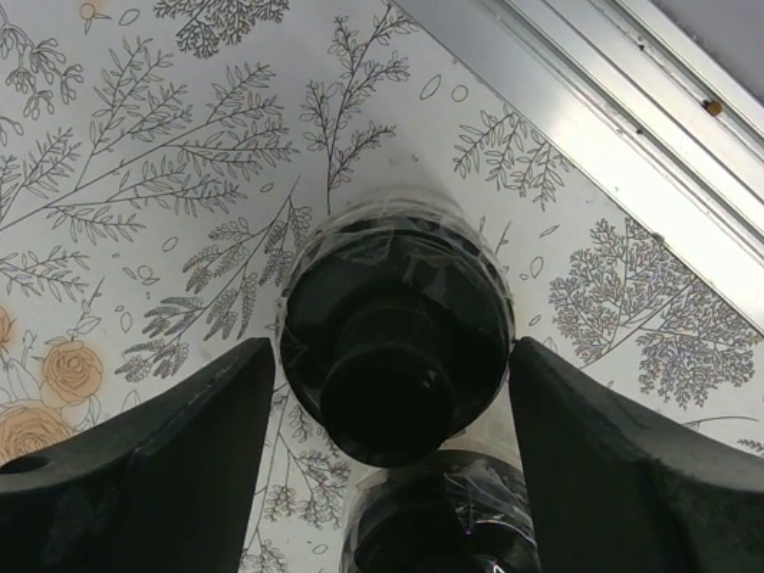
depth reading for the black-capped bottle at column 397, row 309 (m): 0.13
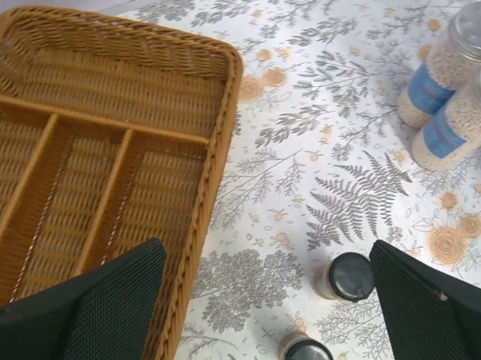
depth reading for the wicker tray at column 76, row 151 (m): 0.42
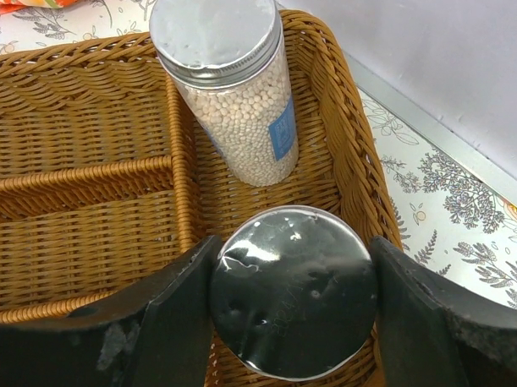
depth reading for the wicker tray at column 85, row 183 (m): 0.25
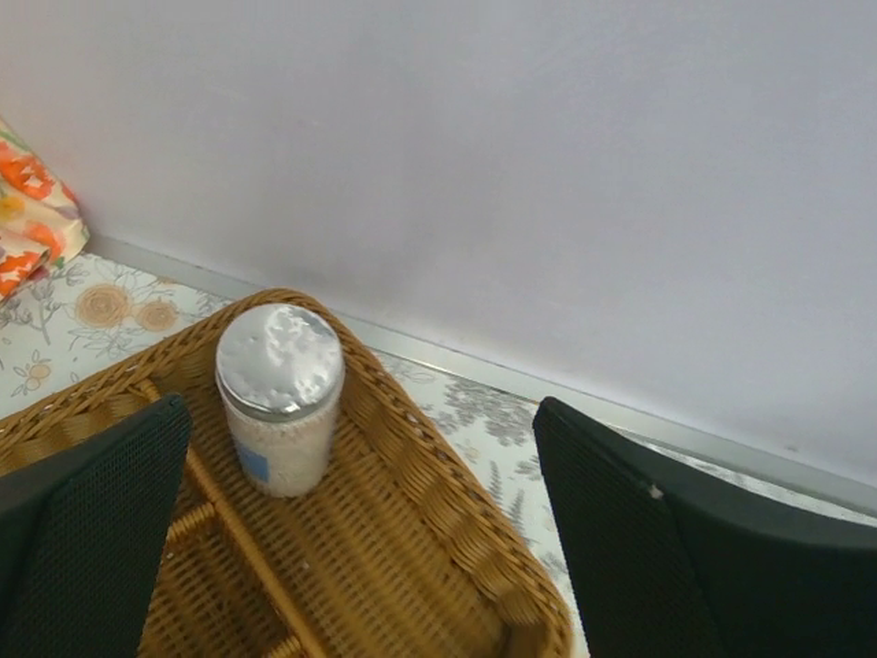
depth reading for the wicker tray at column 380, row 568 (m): 0.37
